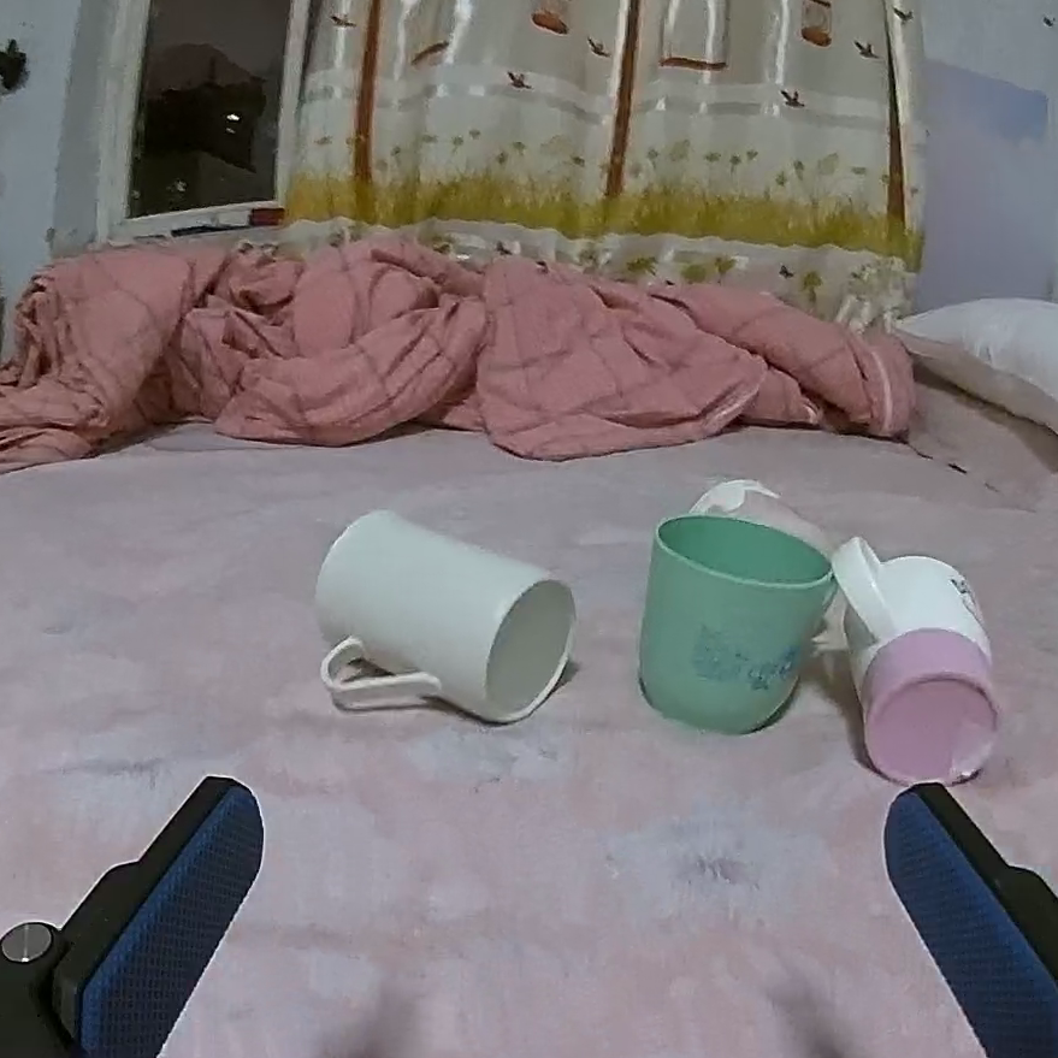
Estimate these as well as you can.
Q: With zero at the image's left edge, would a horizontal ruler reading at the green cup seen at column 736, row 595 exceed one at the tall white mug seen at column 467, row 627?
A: yes
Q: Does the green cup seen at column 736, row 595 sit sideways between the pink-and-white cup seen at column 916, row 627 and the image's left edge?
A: yes
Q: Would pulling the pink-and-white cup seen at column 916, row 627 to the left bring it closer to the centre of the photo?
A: yes
